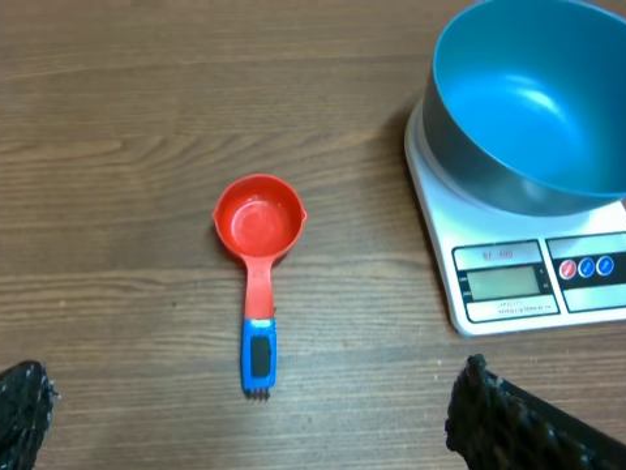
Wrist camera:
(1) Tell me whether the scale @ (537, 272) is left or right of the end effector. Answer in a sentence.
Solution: That's right.
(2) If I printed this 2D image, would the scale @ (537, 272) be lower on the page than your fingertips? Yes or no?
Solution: No.
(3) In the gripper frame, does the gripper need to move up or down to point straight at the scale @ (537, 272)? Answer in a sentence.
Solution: Move the gripper down.
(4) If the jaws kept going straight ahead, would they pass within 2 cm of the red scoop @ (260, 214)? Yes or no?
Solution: No
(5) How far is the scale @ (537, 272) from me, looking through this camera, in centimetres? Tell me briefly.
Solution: About 30.5 cm from the camera.
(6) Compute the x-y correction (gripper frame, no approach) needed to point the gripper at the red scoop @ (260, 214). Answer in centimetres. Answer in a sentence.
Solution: Shift 0.3 cm right and 5.6 cm down.
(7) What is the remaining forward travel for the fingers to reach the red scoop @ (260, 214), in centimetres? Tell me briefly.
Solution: 22.9 cm.
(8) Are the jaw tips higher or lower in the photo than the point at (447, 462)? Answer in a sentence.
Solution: In the photo, the jaw tips appear higher than the point at (447, 462).
